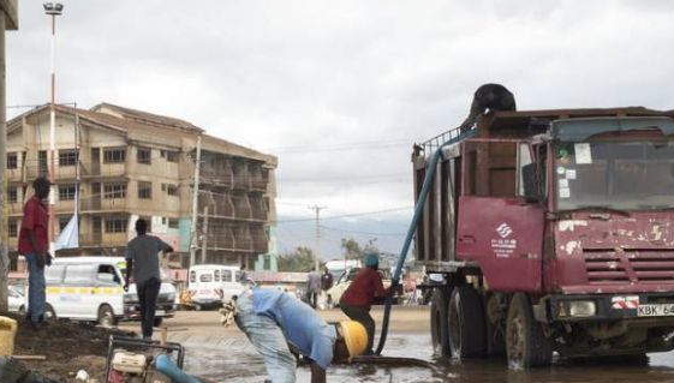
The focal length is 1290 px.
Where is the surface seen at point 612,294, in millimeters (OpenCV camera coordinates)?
(2878, 1080, 13357)

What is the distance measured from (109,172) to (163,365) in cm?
6967

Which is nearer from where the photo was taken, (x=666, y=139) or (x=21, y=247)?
(x=666, y=139)

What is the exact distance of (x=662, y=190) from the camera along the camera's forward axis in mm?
13775

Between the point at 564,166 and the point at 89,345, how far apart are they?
6615mm

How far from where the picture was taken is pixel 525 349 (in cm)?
1445

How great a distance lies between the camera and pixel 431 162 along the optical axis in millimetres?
17292

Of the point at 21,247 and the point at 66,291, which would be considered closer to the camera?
the point at 21,247

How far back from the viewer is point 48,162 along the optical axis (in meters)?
79.1

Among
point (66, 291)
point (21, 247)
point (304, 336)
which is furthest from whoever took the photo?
point (66, 291)

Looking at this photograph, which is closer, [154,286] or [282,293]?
[282,293]

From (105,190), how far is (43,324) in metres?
63.3

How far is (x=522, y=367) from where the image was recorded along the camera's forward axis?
1472cm

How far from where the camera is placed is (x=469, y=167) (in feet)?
51.2

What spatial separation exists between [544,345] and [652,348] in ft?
4.12

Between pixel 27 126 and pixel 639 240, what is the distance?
70.4 meters

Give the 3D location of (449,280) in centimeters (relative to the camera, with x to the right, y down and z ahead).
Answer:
(152, 120, 1729)

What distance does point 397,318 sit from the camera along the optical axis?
3461 centimetres

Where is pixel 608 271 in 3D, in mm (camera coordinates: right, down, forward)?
(2857, 846, 13441)

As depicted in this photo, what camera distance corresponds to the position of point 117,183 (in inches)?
3149

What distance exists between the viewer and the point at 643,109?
14726mm

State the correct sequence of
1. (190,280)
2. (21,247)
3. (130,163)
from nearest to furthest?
(21,247) → (190,280) → (130,163)

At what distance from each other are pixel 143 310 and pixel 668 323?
23.1 feet
